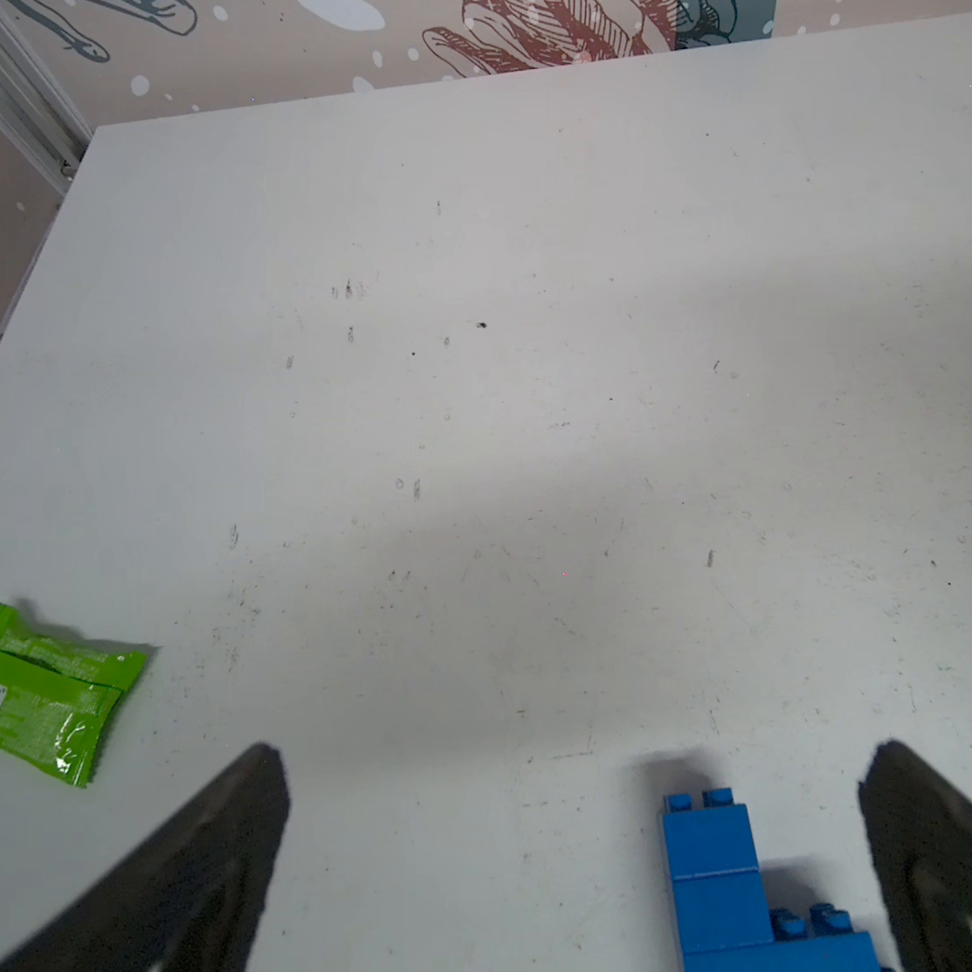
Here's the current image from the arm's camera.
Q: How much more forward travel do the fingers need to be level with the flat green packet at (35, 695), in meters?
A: 0.125 meters in the pointing direction.
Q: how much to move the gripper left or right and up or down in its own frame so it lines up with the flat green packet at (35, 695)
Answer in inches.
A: Move 9.5 inches left and 5.1 inches down.
